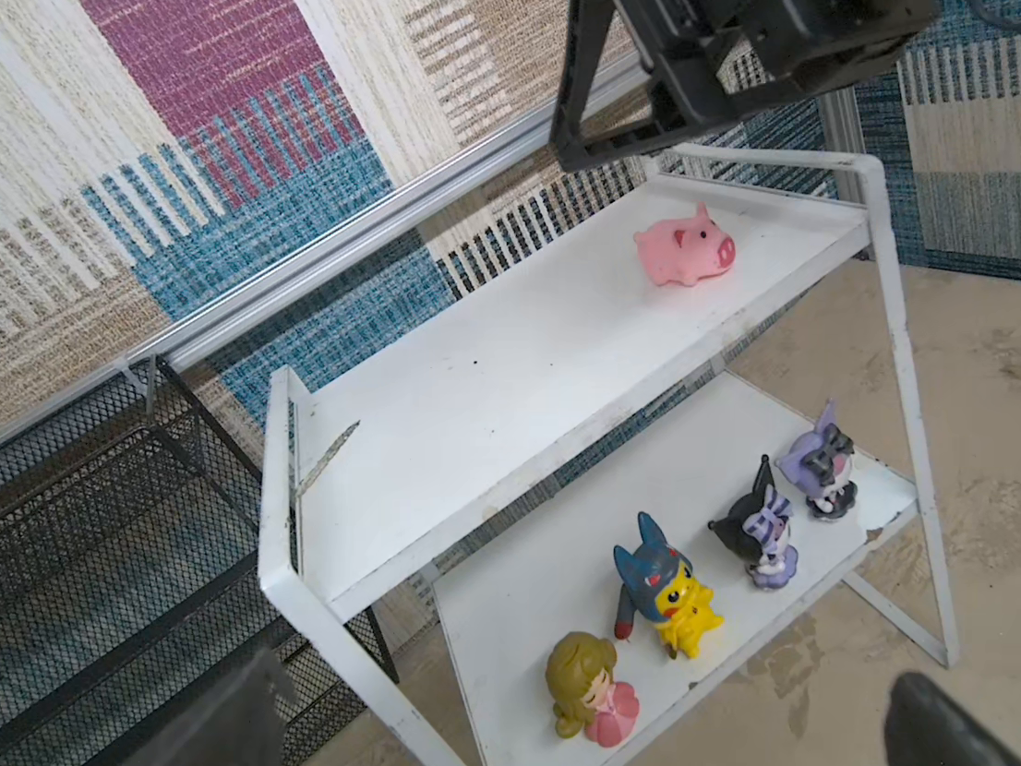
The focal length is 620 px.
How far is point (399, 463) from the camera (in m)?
0.285
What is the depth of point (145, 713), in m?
0.563
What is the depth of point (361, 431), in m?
0.327
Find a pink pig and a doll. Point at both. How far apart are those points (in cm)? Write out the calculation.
Pink pig: at (688, 249), depth ≈ 28.5 cm
Doll: at (595, 703), depth ≈ 31.8 cm
Gap in the image plane ≈ 21.7 cm
Depth gap = 31.8 - 28.5 = 3.3 cm
Distance = √(gap in the image plane² + depth gap²) = √(21.7² + 3.3²) = 21.9 cm
